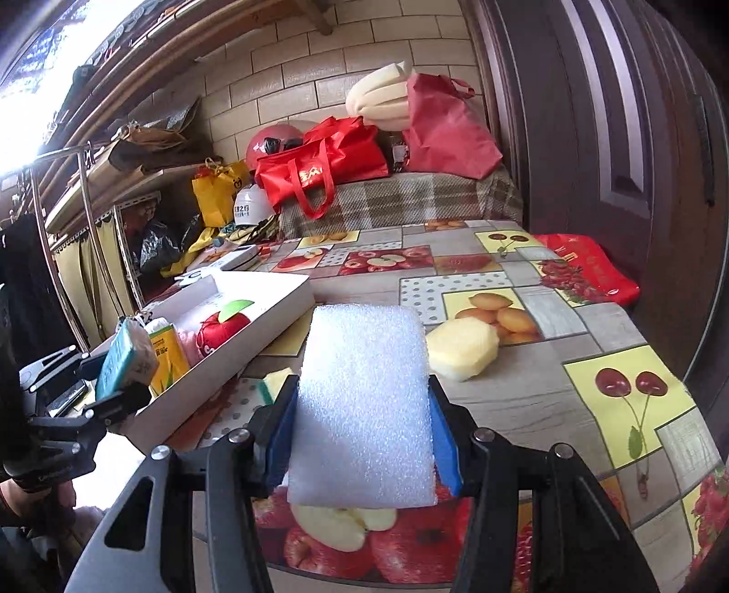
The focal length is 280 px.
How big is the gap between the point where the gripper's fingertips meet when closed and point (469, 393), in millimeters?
122

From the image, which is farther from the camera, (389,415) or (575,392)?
(575,392)

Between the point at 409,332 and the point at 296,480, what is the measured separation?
0.246 feet

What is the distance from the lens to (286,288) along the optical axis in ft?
1.282

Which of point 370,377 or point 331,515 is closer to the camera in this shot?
point 370,377

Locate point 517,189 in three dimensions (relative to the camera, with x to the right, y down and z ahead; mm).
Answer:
(438, -335, 646)

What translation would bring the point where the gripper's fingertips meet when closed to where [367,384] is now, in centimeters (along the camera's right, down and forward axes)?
(0.1, -0.8, -2.4)

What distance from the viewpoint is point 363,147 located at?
2.372 feet

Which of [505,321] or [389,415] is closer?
[389,415]

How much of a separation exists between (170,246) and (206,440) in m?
1.055

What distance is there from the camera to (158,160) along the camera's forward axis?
72.0cm

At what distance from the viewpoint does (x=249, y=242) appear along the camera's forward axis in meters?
0.912

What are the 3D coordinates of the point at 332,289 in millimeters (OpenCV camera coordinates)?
(-43, -30, 424)

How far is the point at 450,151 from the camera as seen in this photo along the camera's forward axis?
0.636m

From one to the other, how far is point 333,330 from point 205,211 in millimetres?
1097

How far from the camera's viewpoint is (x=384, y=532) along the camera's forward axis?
0.124m

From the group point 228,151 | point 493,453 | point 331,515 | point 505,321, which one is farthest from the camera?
point 228,151

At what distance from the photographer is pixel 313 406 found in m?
0.101

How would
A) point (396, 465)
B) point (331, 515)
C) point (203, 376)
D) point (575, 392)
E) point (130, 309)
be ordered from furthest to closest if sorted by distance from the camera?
point (130, 309)
point (203, 376)
point (575, 392)
point (331, 515)
point (396, 465)

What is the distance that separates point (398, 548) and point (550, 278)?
38.6 cm

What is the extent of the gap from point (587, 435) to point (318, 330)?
0.654 ft

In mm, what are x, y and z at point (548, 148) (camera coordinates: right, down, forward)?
(525, -450, 562)

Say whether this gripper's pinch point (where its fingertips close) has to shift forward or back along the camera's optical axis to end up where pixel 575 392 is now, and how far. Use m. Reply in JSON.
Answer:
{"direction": "forward", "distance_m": 0.046}

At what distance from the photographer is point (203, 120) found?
0.978 metres

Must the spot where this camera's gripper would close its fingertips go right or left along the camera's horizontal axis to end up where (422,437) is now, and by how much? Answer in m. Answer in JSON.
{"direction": "right", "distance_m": 0.021}

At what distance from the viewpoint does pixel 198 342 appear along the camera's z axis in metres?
0.273

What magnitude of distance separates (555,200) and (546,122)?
23.7cm
